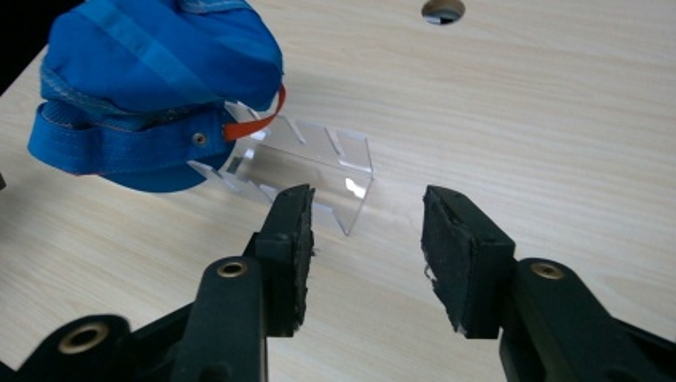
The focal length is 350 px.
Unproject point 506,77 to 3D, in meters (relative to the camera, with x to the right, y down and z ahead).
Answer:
(0.174, -0.117, 0.356)

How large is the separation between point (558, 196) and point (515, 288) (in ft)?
0.906

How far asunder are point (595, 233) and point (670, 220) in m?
0.056

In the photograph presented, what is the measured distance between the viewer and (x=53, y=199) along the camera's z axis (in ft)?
1.307

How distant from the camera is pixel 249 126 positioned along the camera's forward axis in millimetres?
261

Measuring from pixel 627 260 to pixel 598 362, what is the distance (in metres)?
0.292

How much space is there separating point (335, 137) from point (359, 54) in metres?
0.162

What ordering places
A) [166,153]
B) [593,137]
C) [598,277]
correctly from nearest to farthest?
[166,153]
[598,277]
[593,137]

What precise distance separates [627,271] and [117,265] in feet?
1.489

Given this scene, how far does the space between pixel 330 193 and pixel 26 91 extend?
0.482m

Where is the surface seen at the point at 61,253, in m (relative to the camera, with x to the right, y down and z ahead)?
(-0.293, 0.067, 0.365)

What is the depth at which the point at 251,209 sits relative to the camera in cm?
34.6

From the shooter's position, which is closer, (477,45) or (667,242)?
(667,242)

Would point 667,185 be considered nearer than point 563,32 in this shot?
Yes

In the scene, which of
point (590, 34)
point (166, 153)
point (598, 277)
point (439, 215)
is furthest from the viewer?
point (590, 34)

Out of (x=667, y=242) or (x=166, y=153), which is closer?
(x=166, y=153)

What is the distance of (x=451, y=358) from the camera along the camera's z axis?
0.262m

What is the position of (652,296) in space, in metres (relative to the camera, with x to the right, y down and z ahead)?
(0.234, 0.079, 0.255)

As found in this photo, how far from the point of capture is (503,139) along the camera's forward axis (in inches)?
12.91

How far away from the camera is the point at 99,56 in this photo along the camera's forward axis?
17.2cm

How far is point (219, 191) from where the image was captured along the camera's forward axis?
36.0 centimetres

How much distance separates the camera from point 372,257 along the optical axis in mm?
304

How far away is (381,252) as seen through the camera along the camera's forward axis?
30.5 centimetres
